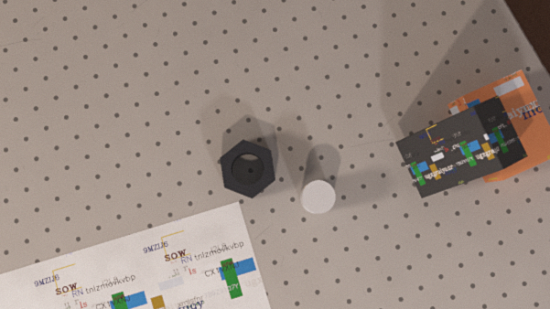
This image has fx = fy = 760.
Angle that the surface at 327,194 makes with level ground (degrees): 0
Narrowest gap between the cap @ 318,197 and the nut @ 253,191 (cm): 2
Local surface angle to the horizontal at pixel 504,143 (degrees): 33
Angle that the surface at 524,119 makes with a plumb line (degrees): 90
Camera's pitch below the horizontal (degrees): 86
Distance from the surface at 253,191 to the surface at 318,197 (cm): 5
